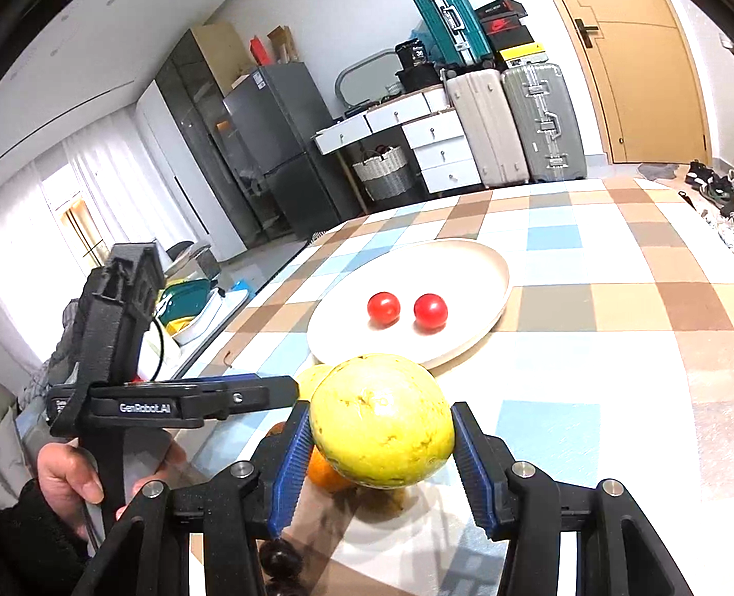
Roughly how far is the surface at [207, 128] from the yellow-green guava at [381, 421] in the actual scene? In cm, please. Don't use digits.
three hundred fourteen centimetres
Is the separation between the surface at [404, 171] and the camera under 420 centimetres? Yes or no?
yes
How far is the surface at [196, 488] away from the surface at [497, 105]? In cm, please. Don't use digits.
one hundred eighty-five centimetres
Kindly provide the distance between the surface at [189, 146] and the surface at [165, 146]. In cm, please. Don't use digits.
forty-five centimetres
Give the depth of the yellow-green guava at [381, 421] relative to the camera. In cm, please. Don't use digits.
nine centimetres
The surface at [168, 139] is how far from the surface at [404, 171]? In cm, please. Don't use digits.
two hundred fifty-eight centimetres
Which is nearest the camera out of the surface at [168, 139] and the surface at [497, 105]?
the surface at [497, 105]
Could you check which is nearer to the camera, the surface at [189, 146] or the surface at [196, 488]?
the surface at [196, 488]
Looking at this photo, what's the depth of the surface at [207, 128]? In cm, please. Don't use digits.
two hundred thirty-four centimetres
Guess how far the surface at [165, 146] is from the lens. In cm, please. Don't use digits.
two hundred sixty-four centimetres
